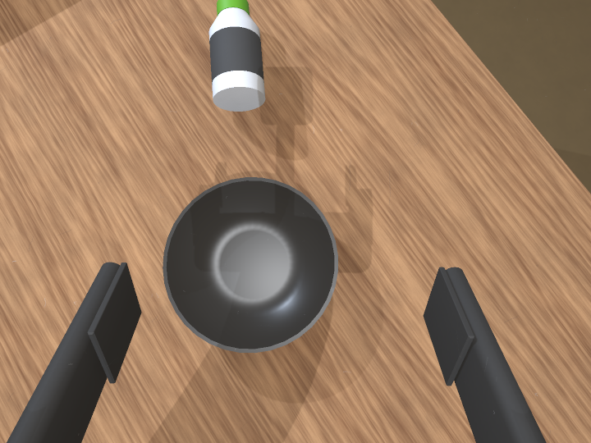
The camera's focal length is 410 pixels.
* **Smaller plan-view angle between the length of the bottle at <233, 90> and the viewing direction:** 6°
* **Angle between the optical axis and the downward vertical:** 10°
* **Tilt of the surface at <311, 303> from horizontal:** 50°
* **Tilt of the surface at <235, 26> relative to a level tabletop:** 9°
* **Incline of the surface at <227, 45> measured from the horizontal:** 11°
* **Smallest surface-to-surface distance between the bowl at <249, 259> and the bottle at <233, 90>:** 8 centimeters
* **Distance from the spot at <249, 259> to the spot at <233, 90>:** 15 centimeters
